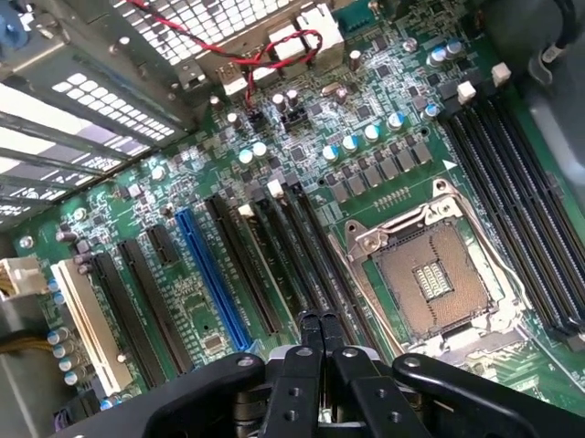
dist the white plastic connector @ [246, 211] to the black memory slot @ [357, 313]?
8.6 centimetres

